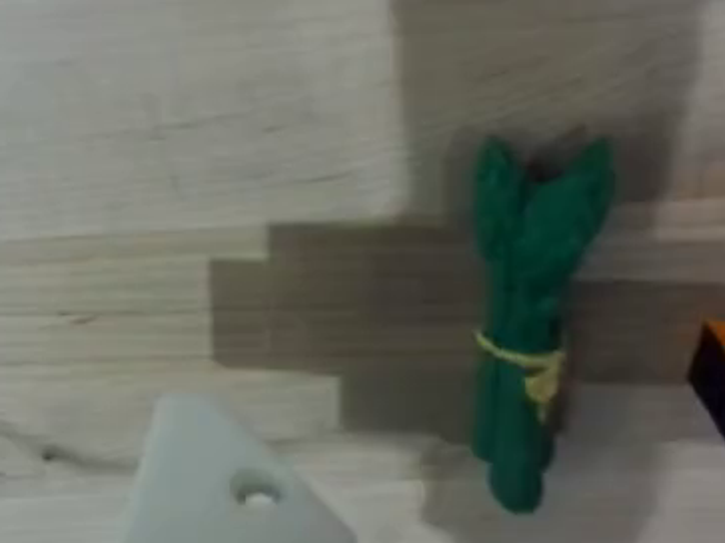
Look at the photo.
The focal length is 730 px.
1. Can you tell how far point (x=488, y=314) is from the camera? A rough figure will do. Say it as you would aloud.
eight inches
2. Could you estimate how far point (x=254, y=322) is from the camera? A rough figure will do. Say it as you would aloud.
eight inches
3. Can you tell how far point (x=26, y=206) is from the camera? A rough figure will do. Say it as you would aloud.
eight inches
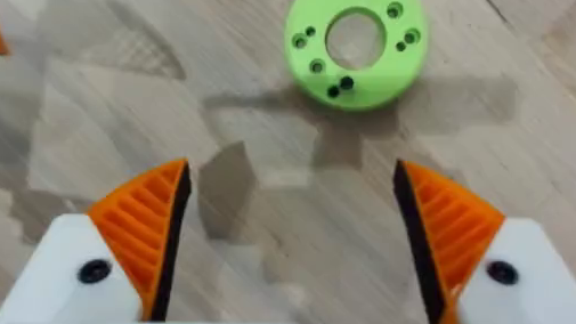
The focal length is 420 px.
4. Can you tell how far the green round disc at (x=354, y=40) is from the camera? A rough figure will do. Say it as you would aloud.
eleven inches
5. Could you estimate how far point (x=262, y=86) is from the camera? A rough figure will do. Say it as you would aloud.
eleven inches
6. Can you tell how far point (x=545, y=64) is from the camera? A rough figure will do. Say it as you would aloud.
eleven inches
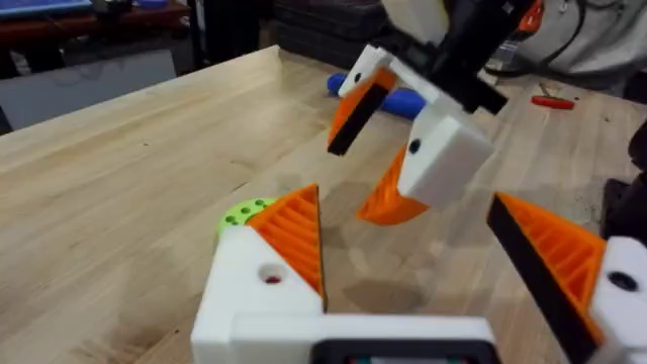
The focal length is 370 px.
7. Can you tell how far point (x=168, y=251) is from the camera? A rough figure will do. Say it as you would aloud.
fourteen inches
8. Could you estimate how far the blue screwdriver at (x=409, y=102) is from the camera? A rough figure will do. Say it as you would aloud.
twenty-four inches
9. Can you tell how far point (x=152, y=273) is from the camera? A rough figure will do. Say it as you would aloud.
thirteen inches
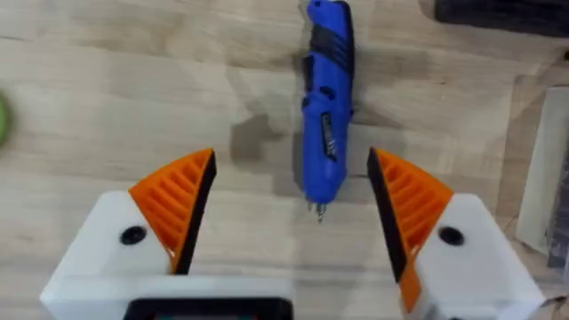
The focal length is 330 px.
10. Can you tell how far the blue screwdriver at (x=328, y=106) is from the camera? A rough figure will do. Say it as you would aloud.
thirteen inches
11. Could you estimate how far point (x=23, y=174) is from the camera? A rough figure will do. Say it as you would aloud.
fourteen inches
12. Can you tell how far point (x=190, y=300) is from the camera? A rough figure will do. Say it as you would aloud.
four inches
